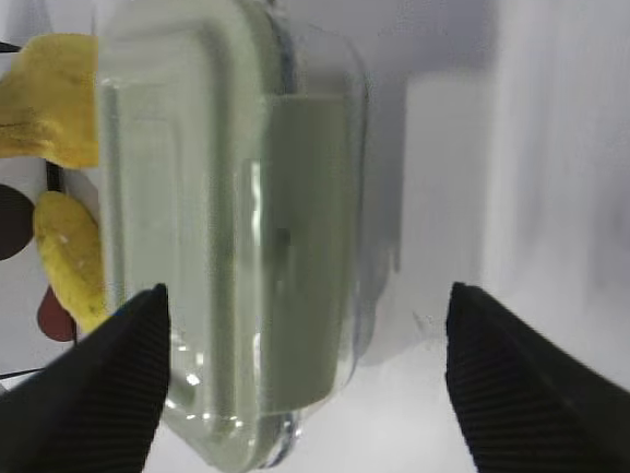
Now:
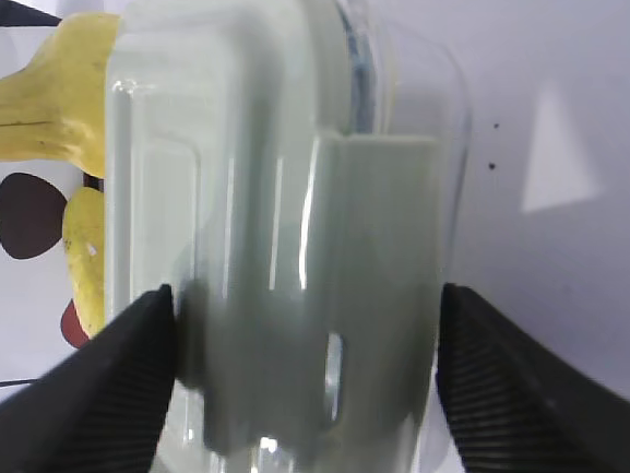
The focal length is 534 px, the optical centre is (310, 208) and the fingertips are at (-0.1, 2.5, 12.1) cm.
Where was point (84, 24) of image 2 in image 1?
[47, 42]
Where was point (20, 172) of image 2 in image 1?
out of view
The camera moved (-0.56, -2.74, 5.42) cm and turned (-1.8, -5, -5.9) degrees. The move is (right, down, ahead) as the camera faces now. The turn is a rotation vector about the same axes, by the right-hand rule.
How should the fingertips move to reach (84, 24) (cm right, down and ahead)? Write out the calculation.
Same point in image 1: (47, 42)
Lens distortion: small
Without the rotation = (47, 42) rotated by (1.8, 5, 5.9) degrees = (119, 7)
Parallax in x = 119 - 84 = 35 px
Pixels from centre = 119 - 310 = -191 px
Depth = (focal length * move right - pixels from centre * move ahead) / parallax = (534 * (-0.56) - (-191) * 5.42) / 35 = (-299.04 - (-1035.22)) / 35 = 736.18 / 35 = 21.0 cm
Right of the camera = (x - centre x) * depth / focal length = (84 - 310) * 21.0 / 534 = -8.9 cm
Down from the camera = (y - centre y) * depth / focal length = (24 - 208) * 21.0 / 534 = -7.2 cm
Offset = (right, down, depth) - fingertips = (-8.9, -7.2, 21.0) - (-0.1, 2.5, 12.1) = (-8.8, -9.7, 8.9) cm
If I closed now, would that point be between the fingertips? no
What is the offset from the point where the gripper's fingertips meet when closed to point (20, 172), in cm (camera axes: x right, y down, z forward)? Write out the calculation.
Same point in image 1: out of view, so can't triangulate
Estimated depth ~ 31.2 cm
Right of the camera = (x - centre x) * depth / focal length = (20 - 310) * 31.2 / 534 = -16.9 cm
Down from the camera = (y - centre y) * depth / focal length = (172 - 208) * 31.2 / 534 = -2.1 cm
Offset = (right, down, depth) - fingertips = (-16.9, -2.1, 31.2) - (-0.1, 2.5, 12.1) = (-16.8, -4.6, 19.1) cm
If I closed now, would that point be between the fingertips? no
